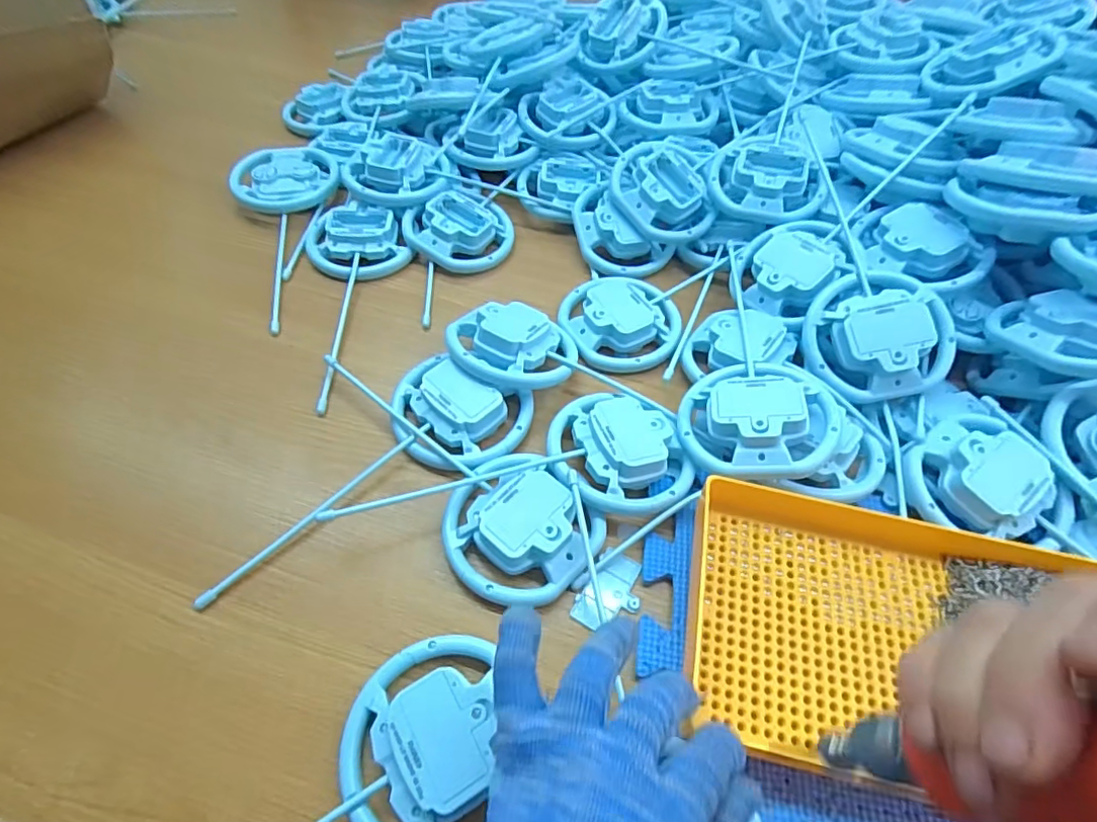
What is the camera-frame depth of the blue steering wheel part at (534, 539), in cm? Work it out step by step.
Edges: (456, 488), (568, 589)
Physical span across the line of sight ~ 9.6 cm
Span in pixels = sqrt((568 - 456)**2 + (589 - 488)**2) = 151 px
Focal length ~ 560 px
Depth = focal length * physical span / span in pixels = 560 * 9.6 / 151 = 35.6 cm
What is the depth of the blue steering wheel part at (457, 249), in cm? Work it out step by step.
Edges: (421, 317), (515, 233)
Physical span across the line of sight ~ 11.6 cm
Span in pixels = sqrt((515 - 421)**2 + (317 - 233)**2) = 126 px
Depth = focal length * physical span / span in pixels = 560 * 11.6 / 126 = 51.6 cm
